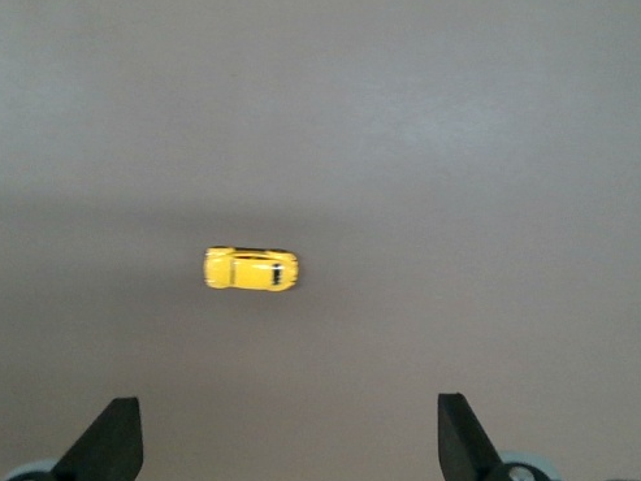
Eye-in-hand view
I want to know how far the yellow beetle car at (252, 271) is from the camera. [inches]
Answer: about 22.5 in
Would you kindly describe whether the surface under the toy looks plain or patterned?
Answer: The surface looks plain, with only soft shadows and faint patches of light on it.
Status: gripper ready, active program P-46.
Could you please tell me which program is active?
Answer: Program P-46
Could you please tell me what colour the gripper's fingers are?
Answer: The gripper's fingers are black.
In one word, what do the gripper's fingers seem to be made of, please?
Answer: Plastic
